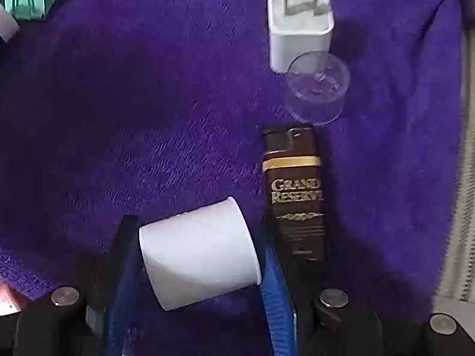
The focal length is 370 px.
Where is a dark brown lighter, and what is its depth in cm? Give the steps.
Pixel: (290, 159)
Edges: (267, 196), (322, 192)
Apparent span = √((322 - 267)² + (196 - 192)²) = 55 px
Physical span ≈ 2.1 cm
Depth = focal length × physical span / apparent span = 370 × 2.1 / 55 = 14.1 cm
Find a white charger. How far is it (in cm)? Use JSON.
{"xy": [298, 15], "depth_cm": 15.0}
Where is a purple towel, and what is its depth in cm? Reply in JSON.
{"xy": [133, 102], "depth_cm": 18.0}
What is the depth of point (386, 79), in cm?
15.8
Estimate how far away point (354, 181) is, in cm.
14.2
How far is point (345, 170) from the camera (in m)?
0.145
